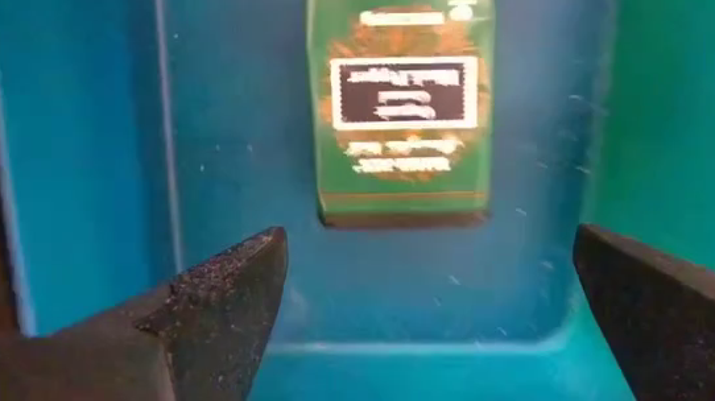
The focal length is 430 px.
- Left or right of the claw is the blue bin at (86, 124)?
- Left, no doubt.
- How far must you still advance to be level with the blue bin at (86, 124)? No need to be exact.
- Roughly 4cm.
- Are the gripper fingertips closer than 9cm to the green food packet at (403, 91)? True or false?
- true
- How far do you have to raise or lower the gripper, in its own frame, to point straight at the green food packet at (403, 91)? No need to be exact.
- Go 3cm up.
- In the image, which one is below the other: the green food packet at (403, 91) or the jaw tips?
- In the image, the jaw tips are below the green food packet at (403, 91).
